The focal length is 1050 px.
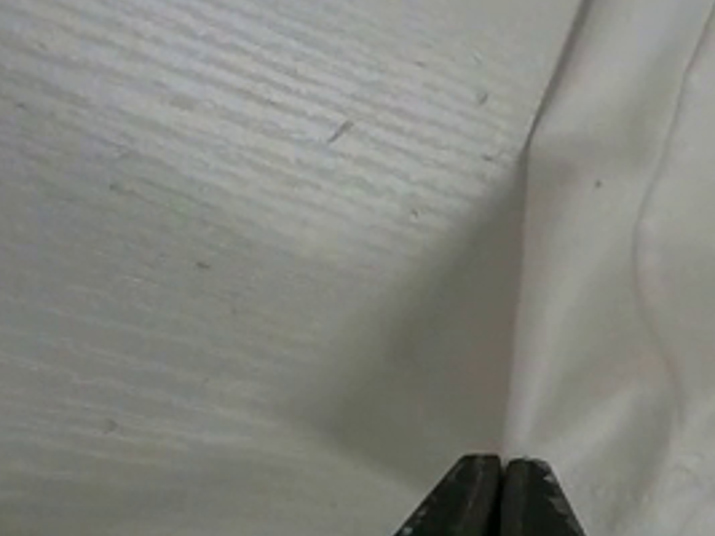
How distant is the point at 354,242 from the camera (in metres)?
0.178

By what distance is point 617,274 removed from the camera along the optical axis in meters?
0.206

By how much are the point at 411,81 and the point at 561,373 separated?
0.063 m

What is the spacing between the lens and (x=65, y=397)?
15.7 centimetres

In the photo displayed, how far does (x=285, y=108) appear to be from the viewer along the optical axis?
17.1cm

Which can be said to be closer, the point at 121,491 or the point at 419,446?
the point at 121,491

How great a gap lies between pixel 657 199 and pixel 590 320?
2.9 cm

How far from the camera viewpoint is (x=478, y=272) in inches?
7.50

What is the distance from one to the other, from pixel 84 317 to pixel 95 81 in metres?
0.033

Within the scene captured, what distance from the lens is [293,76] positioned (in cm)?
17.1

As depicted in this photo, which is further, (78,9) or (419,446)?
(419,446)

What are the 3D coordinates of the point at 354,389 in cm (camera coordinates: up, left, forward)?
(-2.1, 0.0, 18.0)

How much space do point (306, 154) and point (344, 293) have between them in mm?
24

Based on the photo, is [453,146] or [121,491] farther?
[453,146]

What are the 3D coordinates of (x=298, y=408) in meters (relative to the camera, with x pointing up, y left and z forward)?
(-0.023, 0.009, 0.175)

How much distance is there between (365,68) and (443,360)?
52 mm

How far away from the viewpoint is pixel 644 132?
207mm

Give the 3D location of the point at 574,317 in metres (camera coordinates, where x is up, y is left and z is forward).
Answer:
(-0.010, -0.042, 0.201)

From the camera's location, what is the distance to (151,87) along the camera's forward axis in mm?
161

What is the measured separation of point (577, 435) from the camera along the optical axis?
0.203 meters

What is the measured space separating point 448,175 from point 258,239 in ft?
0.122
